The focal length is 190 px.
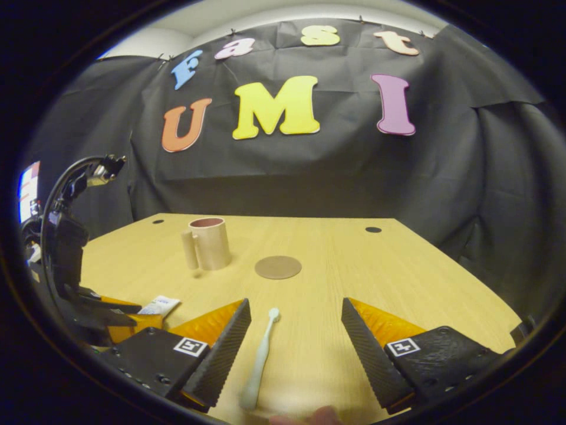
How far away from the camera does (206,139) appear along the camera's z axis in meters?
0.742

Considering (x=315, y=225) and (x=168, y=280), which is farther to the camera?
(x=315, y=225)

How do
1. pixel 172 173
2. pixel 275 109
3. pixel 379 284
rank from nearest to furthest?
pixel 379 284, pixel 275 109, pixel 172 173

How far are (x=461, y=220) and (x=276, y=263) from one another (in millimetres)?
739

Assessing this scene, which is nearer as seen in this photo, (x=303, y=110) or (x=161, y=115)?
(x=303, y=110)

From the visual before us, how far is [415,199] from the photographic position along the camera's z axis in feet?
1.862

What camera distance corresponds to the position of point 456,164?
1.509 feet

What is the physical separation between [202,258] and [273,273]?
0.138 metres

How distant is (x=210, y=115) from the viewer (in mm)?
732

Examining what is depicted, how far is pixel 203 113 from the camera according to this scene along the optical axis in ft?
2.436

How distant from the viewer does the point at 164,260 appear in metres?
0.363

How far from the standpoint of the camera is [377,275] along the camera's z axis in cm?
28.4

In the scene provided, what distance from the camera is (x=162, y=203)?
85.1cm

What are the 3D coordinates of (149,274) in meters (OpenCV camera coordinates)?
(-0.280, 0.139, 0.297)

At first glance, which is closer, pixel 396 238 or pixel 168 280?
pixel 168 280

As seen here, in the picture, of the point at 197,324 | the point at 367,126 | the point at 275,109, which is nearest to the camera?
the point at 197,324

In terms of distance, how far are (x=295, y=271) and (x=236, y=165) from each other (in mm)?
555

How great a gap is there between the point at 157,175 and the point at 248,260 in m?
0.853

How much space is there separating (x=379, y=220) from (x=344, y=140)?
346mm

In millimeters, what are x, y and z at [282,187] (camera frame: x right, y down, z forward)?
(-4, -105, 692)

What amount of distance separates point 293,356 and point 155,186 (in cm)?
106.6

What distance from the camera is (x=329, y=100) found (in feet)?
1.911

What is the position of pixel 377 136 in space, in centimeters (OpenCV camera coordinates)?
(32.3, -30.7, 55.4)
